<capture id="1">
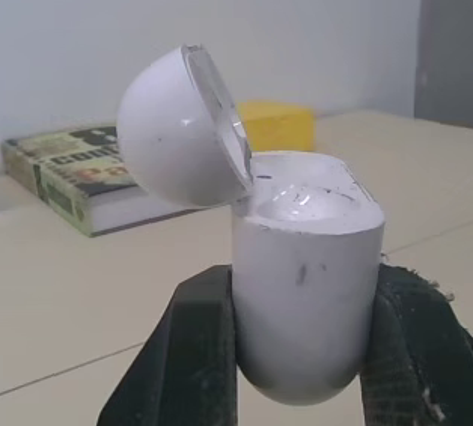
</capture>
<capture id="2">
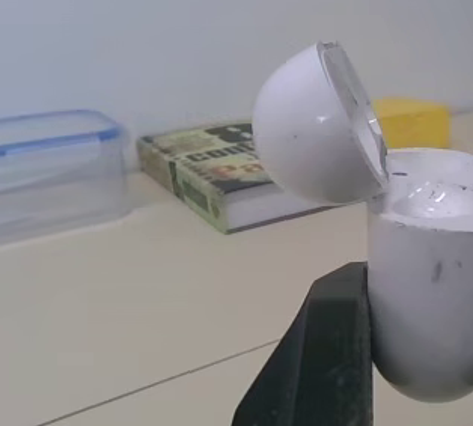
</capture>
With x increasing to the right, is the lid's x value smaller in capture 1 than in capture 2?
yes

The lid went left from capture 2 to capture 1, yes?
yes

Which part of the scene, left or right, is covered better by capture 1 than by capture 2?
right

